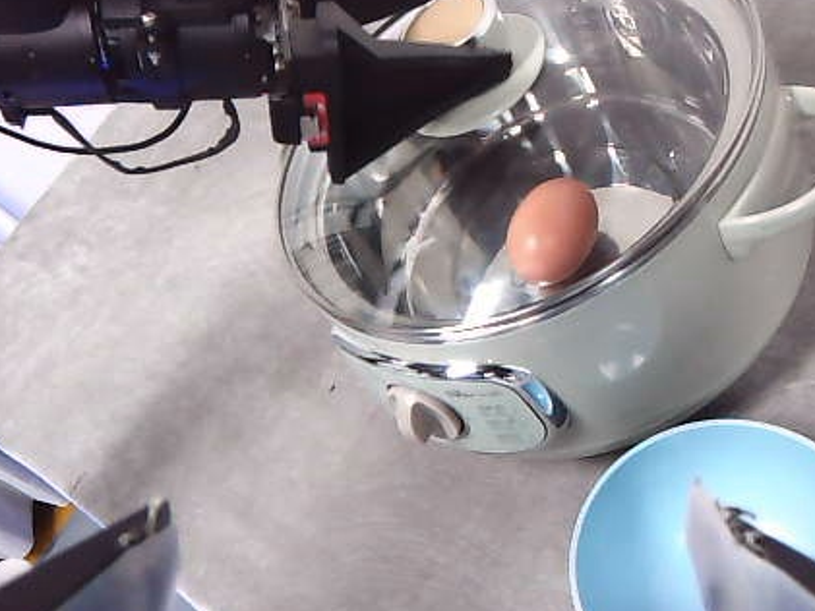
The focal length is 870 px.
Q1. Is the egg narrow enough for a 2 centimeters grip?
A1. Nope

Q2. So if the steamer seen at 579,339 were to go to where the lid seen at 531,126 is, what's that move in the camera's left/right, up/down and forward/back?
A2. Left: 0.5 centimeters, up: 11.7 centimeters, forward: 13.0 centimeters

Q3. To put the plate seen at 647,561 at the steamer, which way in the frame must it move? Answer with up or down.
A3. Up

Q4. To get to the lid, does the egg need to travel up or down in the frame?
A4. Up

